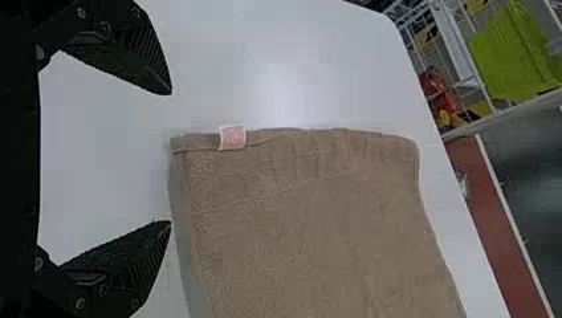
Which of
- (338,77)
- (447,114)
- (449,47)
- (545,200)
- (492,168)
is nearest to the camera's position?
(338,77)

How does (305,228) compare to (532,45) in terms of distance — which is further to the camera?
(532,45)

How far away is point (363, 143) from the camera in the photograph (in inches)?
15.18

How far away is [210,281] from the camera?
0.230m

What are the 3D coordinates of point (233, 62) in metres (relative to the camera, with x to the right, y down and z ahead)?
(-0.052, -0.104, 0.315)

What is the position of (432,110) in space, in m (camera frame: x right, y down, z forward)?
(0.745, -0.232, 1.403)

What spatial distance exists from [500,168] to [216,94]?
10.470ft

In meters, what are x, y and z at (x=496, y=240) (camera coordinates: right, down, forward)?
(1.654, 0.637, 2.183)

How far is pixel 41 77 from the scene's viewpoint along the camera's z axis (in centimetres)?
21.3

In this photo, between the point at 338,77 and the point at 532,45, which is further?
the point at 532,45

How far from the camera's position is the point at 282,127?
32.1 cm

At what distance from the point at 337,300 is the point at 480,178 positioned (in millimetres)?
2623

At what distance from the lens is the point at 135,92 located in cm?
24.8

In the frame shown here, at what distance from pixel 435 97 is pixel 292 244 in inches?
54.94

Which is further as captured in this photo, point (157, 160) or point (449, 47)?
point (449, 47)

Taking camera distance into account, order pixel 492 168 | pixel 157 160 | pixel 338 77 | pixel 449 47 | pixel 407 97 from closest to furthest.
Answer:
1. pixel 157 160
2. pixel 338 77
3. pixel 407 97
4. pixel 449 47
5. pixel 492 168

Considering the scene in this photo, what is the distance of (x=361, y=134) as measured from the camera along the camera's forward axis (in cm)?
38.8

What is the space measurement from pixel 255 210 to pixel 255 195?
0.014m

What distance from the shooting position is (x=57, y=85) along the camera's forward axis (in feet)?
0.713

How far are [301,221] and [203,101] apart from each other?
0.511 ft

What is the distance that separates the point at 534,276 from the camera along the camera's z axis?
7.650ft

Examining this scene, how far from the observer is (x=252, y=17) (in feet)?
1.155

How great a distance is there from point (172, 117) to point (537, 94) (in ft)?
4.320
